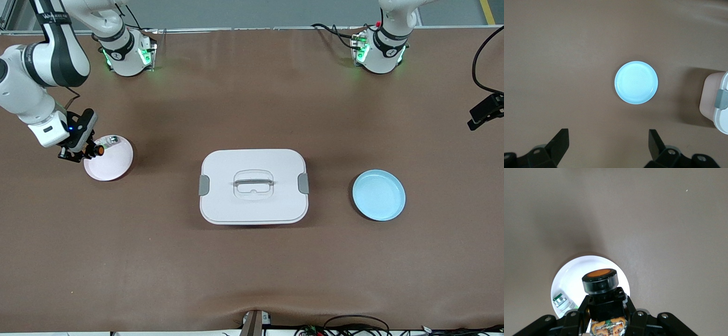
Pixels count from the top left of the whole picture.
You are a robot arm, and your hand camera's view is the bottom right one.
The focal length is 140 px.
closer to camera (the pale pink plate located at (571, 274) vs the orange switch located at (600, 280))	the orange switch
distance camera to the spot at pixel (614, 308)	5 in
camera-to-spot at pixel (625, 317) distance	5 in
distance from camera to the spot at pixel (552, 311)	13 in
farther from lens, the spot at pixel (596, 286) or the spot at pixel (609, 222)	the spot at pixel (609, 222)
the spot at pixel (580, 228) observed depth	13 in
